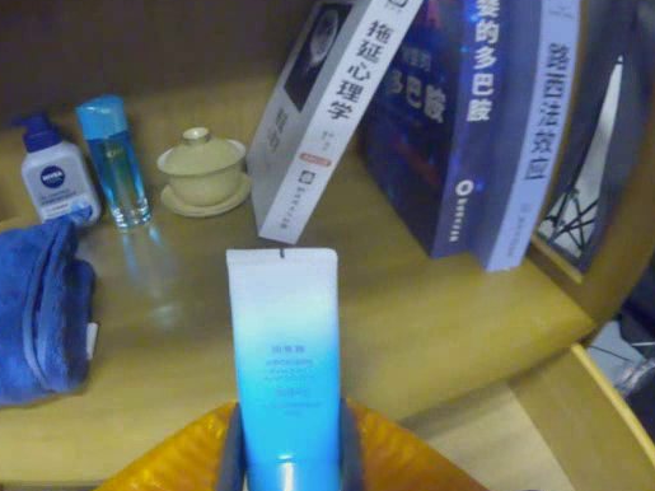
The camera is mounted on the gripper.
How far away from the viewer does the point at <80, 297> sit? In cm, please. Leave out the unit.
25.1
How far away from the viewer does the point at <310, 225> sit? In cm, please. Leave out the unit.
36.5
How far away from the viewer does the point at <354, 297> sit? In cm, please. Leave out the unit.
29.2
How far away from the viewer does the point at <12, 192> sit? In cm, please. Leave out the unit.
36.4
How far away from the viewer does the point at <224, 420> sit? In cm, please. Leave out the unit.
12.8
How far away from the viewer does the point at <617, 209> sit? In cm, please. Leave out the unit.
22.8
